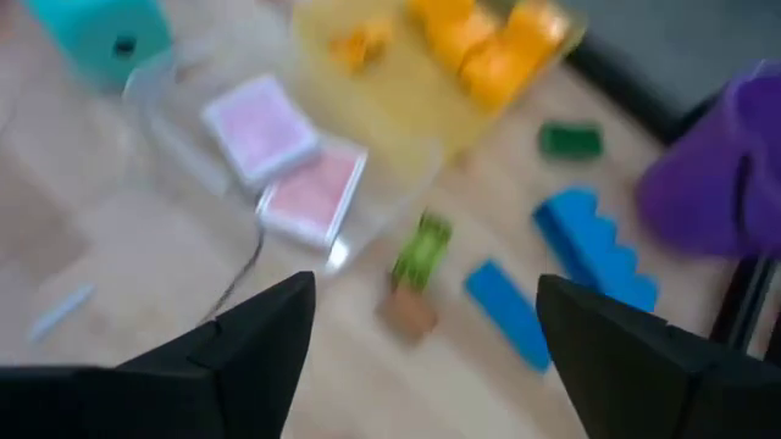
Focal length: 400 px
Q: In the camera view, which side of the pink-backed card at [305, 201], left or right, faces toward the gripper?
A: right
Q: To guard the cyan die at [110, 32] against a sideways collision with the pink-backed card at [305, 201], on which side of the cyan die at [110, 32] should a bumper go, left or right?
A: right
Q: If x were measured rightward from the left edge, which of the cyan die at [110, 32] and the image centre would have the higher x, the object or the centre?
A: the centre
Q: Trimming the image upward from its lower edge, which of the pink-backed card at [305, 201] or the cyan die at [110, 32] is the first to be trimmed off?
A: the pink-backed card
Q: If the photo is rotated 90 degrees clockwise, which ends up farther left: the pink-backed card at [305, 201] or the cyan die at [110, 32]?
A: the pink-backed card
